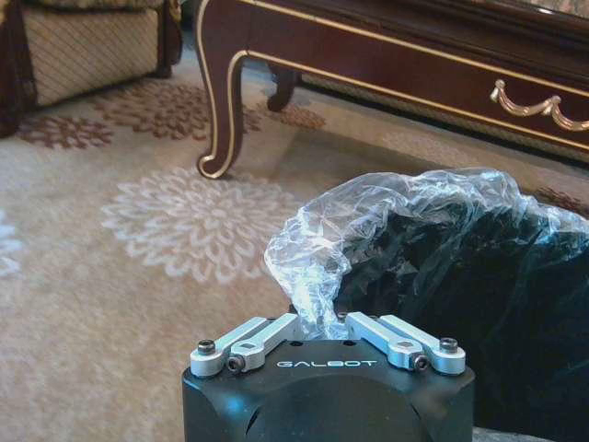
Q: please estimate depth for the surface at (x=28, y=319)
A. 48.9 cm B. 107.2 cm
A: A
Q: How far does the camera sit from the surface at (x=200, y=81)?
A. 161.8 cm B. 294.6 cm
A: A
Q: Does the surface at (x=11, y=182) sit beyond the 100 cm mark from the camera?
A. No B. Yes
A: A
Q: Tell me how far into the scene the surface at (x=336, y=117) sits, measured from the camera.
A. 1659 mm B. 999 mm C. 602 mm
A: A
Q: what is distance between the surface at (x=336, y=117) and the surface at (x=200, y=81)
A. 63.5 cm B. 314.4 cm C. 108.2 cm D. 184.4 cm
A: A
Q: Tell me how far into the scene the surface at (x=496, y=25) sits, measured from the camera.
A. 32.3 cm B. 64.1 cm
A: B
